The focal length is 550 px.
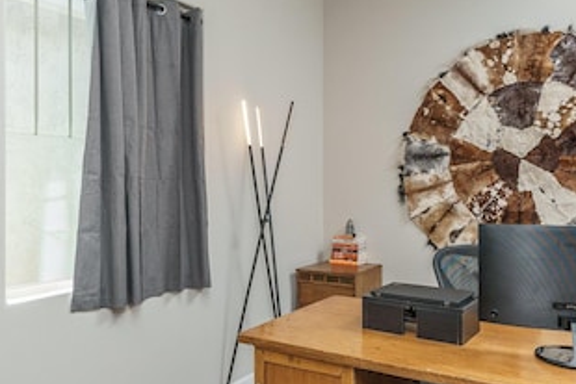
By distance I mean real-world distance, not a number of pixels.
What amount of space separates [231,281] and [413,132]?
5.36ft

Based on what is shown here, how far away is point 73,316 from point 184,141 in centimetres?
103

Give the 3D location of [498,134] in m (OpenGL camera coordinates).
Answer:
(1.35, 0.37, -3.51)

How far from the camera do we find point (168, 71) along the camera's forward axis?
279 centimetres

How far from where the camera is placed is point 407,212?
3.88 m

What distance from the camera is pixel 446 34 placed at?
3.75 meters

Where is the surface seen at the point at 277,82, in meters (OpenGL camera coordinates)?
(-0.07, 0.74, -3.71)

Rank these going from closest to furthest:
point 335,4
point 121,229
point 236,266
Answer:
point 121,229 → point 236,266 → point 335,4

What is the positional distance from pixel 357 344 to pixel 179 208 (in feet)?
4.23

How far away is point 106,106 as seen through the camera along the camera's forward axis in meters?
2.45

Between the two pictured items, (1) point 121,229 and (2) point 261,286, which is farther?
(2) point 261,286

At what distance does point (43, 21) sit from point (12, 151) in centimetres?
59

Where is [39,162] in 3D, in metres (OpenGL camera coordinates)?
(-1.08, 0.13, -2.40)

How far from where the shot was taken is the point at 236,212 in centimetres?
336

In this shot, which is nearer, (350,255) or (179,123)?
(179,123)

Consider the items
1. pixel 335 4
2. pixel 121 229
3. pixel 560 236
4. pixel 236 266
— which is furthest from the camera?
pixel 335 4

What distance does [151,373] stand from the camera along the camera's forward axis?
2783mm

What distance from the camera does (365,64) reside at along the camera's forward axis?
409 centimetres

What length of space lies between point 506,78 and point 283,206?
1.67 m

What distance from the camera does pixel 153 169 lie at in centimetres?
271

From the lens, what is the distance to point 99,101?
7.92 feet

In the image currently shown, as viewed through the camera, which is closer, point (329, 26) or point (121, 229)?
point (121, 229)

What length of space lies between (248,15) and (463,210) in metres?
1.88
